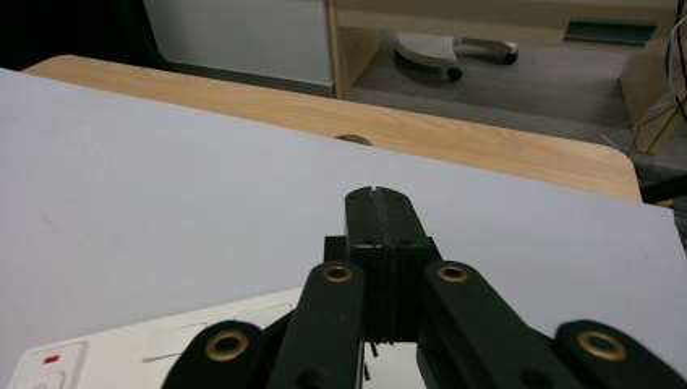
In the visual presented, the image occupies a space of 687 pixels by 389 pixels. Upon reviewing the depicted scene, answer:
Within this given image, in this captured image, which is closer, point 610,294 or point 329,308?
point 329,308

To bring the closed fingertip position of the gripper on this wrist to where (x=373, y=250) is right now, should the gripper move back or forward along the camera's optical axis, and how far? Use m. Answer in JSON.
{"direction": "back", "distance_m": 0.034}

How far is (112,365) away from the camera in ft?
0.545

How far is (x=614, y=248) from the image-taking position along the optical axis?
226 mm

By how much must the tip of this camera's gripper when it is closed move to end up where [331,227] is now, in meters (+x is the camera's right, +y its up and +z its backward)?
(-0.017, -0.017, -0.139)

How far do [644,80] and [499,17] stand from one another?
68.8 centimetres

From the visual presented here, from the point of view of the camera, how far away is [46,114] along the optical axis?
1.296 ft

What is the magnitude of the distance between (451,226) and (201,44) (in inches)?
65.08

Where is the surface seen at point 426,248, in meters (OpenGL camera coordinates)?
(0.019, -0.012, -0.078)

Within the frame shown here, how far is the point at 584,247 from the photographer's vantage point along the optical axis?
227mm

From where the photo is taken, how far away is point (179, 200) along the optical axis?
0.282 meters

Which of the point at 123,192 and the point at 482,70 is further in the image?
the point at 482,70

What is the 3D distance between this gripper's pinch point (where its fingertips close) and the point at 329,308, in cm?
5.4

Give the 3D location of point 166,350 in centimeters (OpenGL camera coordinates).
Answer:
(-8.6, -7.6, -16.9)

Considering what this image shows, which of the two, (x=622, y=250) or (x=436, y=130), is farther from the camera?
(x=436, y=130)

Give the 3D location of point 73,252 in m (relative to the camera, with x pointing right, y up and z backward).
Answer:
(-0.192, -0.041, -0.249)

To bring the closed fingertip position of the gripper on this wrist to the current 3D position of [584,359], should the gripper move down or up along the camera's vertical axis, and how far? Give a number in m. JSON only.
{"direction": "down", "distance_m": 0.018}

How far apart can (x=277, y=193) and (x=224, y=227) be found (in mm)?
49

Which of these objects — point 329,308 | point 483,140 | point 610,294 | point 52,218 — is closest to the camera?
point 329,308

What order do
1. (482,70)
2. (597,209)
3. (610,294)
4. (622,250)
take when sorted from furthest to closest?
(482,70) > (597,209) > (622,250) > (610,294)

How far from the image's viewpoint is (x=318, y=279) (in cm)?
7.0

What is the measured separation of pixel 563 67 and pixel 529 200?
1.834 meters

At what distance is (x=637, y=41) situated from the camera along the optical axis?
1.049 m

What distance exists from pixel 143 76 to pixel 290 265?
41.9cm

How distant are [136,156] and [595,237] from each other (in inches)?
14.88

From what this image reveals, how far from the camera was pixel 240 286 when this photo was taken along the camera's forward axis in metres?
0.221

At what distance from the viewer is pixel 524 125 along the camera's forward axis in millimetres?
1376
